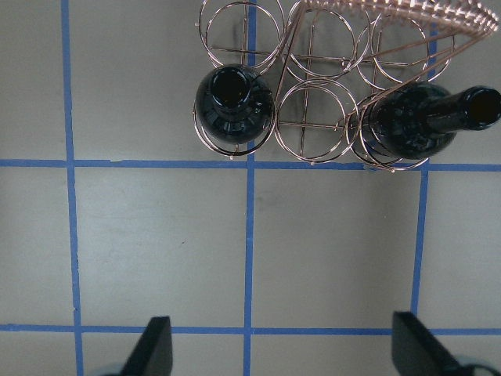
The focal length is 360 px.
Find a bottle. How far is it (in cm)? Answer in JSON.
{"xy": [233, 102], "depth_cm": 23.4}
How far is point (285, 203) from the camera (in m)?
0.50
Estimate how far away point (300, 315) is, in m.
0.52
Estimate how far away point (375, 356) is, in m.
0.53
